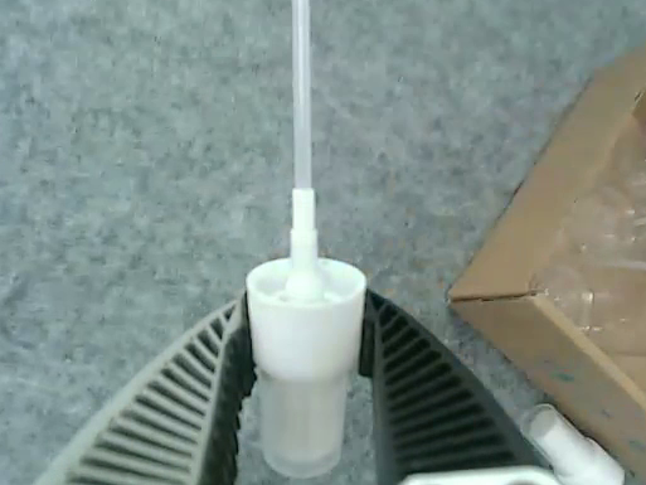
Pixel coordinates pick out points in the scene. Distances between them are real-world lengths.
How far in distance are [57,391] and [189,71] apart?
0.13 metres

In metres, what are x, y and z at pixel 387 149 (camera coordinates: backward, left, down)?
(-0.256, -0.029, -0.042)

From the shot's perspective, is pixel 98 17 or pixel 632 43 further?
pixel 632 43

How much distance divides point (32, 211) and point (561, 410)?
232 millimetres

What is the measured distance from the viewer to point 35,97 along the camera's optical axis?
0.22 m

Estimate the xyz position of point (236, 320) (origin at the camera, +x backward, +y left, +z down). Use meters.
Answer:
(-0.119, 0.018, 0.016)

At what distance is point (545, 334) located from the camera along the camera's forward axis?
0.673 feet

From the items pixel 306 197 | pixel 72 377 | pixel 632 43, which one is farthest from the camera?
pixel 632 43

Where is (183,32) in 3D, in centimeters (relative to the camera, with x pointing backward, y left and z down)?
(-23.8, 5.7, -8.6)

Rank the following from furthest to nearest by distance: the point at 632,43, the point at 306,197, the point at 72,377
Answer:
the point at 632,43 → the point at 72,377 → the point at 306,197

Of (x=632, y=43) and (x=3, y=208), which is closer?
(x=3, y=208)

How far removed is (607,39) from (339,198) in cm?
17.1

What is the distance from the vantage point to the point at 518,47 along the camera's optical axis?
279 millimetres

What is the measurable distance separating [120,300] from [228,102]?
0.299ft

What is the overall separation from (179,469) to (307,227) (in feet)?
0.17

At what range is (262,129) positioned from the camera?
242 millimetres

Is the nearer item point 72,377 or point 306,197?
point 306,197

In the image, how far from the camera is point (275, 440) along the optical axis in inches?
5.17

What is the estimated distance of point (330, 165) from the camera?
248 mm

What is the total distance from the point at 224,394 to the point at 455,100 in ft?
0.68

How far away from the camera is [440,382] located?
10.2 cm

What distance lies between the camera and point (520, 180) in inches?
10.68

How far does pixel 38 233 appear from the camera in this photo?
0.705 ft
